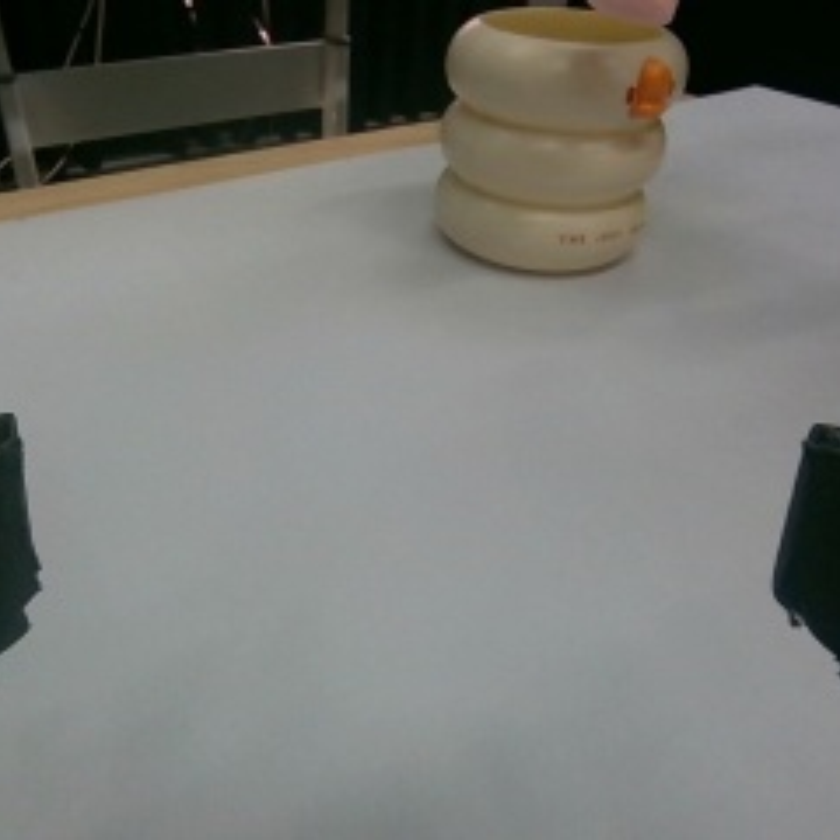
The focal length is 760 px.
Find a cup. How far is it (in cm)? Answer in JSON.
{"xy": [565, 78], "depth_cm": 30.1}
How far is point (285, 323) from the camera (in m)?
0.318
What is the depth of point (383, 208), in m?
0.416
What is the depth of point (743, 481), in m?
0.245
